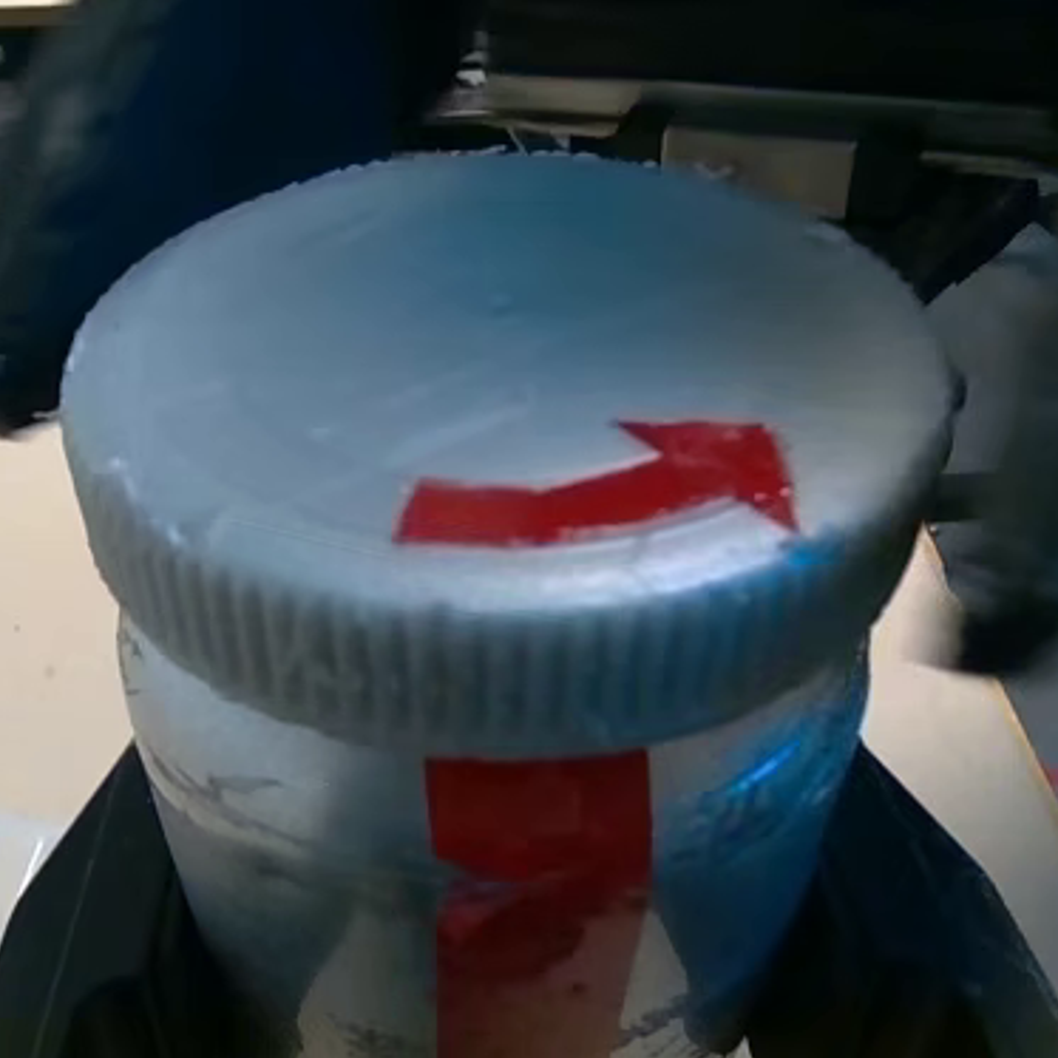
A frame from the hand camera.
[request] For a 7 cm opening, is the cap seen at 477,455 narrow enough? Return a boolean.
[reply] true
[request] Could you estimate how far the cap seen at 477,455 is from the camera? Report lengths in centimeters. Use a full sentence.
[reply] The depth of the cap seen at 477,455 is 6.0 cm.
